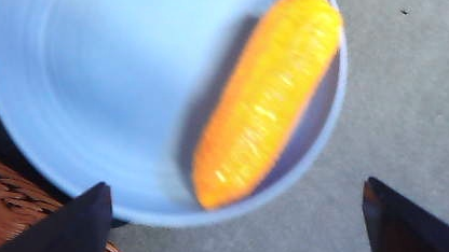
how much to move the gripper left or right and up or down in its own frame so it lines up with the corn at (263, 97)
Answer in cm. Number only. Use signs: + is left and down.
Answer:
[-1.3, 3.9]
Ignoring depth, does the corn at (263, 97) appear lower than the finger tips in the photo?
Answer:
no
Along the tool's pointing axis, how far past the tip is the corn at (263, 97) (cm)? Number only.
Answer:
15.5
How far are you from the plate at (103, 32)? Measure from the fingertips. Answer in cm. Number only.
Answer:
21.9
